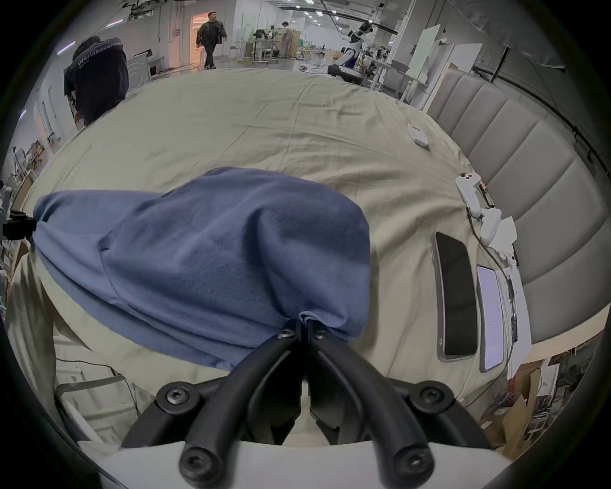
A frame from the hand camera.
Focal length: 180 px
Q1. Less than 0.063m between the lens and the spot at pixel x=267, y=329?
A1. no

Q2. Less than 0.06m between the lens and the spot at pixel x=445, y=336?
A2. no

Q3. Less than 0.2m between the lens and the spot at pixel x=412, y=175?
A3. no

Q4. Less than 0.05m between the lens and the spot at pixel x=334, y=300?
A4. no

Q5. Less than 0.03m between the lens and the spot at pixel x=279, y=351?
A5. no

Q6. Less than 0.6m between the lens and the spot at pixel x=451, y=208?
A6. yes

